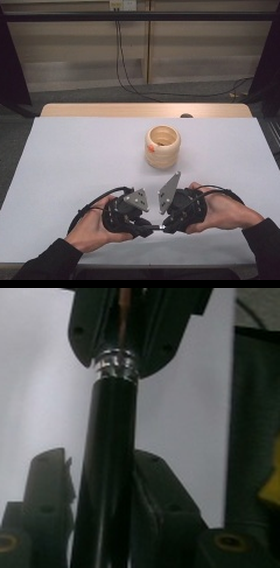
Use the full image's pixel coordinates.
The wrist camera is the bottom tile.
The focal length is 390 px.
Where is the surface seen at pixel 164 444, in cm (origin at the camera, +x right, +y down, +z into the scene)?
(1.0, 0.8, 17.5)

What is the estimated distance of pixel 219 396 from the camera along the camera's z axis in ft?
0.639

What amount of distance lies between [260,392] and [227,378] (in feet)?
0.377

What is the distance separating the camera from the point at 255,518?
9.85 inches

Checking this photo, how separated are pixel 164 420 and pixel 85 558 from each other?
112 millimetres

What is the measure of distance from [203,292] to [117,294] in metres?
0.022

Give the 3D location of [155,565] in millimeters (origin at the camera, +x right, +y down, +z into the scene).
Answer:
(3, 25, 71)

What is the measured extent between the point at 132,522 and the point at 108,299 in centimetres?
5.6

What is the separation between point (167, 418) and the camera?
18.2 centimetres

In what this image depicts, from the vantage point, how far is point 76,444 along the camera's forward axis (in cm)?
16.3

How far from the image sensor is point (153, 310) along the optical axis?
0.348 feet

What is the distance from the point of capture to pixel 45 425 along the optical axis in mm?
162

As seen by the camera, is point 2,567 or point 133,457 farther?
point 133,457

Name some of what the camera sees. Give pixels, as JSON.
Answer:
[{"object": "silver ring", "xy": [117, 364]}]

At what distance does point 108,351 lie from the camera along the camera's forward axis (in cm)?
10.1

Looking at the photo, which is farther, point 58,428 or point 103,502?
point 58,428

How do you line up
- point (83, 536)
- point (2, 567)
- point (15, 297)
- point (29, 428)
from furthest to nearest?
point (15, 297) → point (29, 428) → point (83, 536) → point (2, 567)

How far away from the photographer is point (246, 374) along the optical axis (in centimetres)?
31.3
